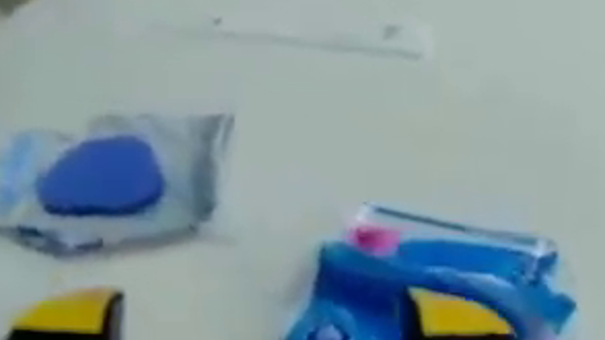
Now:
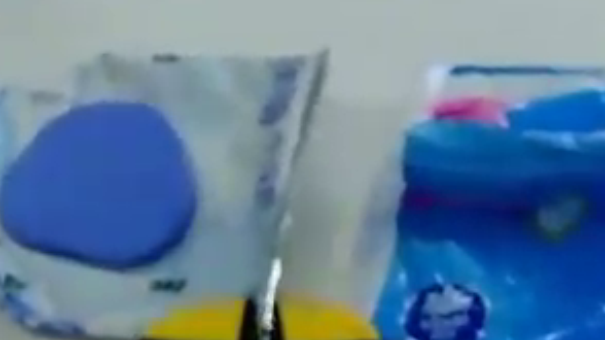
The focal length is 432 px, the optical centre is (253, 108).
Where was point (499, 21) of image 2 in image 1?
[423, 182]
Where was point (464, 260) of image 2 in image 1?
[346, 316]
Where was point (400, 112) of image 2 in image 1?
[340, 227]
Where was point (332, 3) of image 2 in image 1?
[321, 141]
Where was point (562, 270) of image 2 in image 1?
[399, 335]
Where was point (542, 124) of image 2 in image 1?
[419, 254]
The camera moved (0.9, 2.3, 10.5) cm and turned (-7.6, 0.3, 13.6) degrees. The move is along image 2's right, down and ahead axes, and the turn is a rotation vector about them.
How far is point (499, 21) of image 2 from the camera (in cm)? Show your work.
Match in image 1: (423, 182)
Lens distortion: too large to triangulate
Depth ~ 15.9 cm
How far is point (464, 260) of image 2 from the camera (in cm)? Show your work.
Match in image 1: (346, 316)
Lens distortion: too large to triangulate
Depth ~ 9.8 cm
